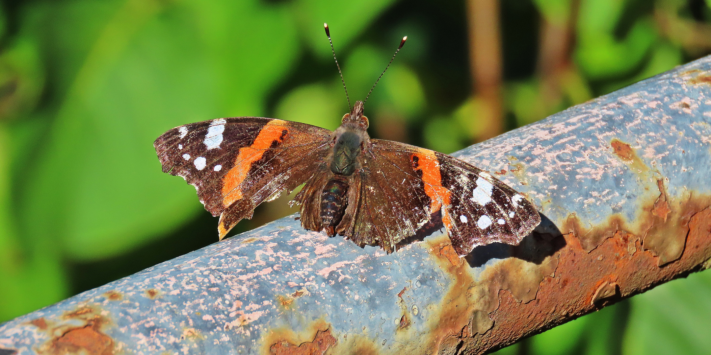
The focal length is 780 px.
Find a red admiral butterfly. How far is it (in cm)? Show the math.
Position in the image: (344, 179)
Endpoints: (156, 145), (538, 216)
Span in the image = √((538 − 156)² + (216 − 145)²) = 389 px
True span ≈ 5.8 cm
Distance = focal length × true span / span in the image = 780 × 5.8 / 389 = 11.6 cm
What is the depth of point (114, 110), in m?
0.139
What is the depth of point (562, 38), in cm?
16.8
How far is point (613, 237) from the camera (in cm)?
9.1
